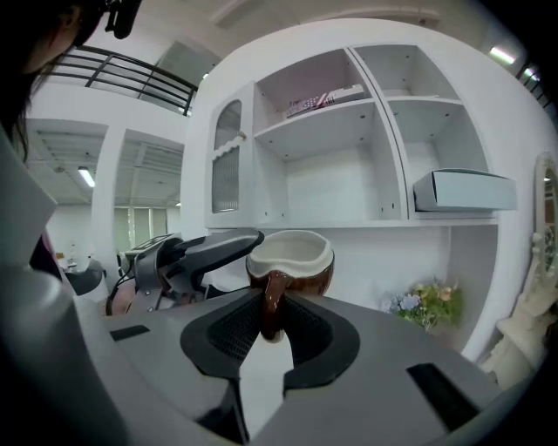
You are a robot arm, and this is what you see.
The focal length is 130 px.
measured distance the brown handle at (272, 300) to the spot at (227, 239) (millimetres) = 68
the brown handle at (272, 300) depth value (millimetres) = 94
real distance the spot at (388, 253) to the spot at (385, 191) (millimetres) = 257
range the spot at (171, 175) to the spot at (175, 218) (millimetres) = 3453
